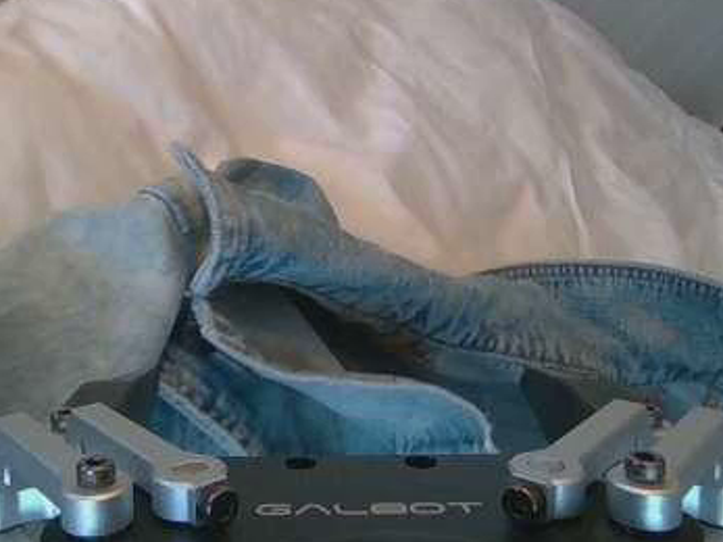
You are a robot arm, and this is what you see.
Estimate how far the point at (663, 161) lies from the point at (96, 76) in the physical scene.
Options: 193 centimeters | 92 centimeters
92 centimeters
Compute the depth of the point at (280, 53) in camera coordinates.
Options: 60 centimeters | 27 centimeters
60 centimeters
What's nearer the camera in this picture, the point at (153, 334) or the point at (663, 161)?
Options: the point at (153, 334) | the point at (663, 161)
the point at (153, 334)
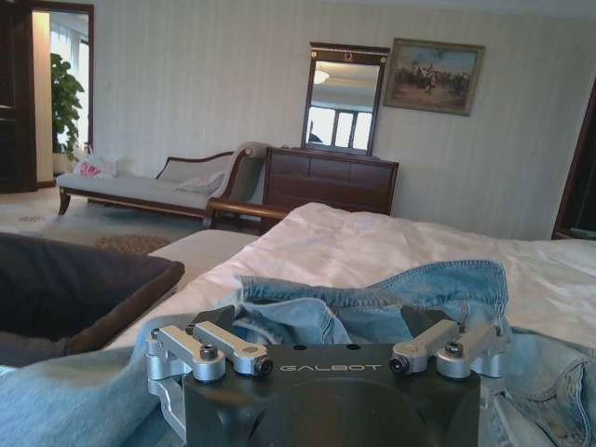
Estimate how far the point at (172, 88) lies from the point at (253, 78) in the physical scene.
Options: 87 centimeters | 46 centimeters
87 centimeters
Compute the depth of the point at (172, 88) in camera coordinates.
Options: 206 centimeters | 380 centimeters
380 centimeters
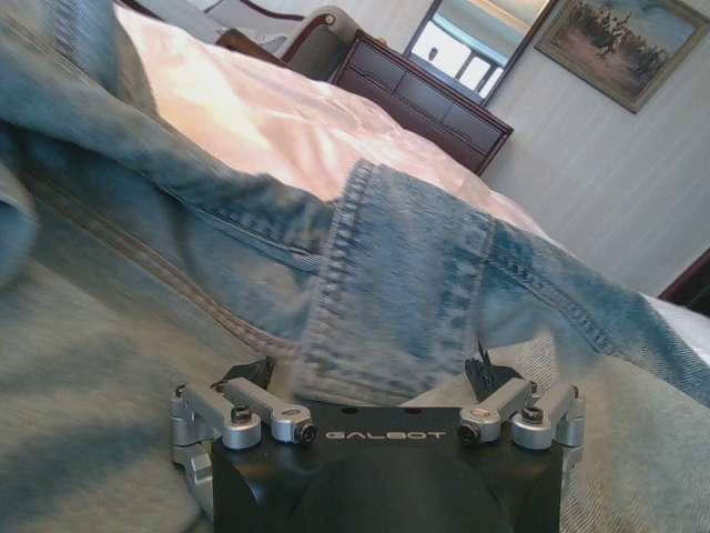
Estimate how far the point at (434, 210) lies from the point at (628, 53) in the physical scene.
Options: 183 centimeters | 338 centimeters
338 centimeters
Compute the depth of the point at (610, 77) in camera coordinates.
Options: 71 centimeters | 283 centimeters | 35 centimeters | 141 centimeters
283 centimeters
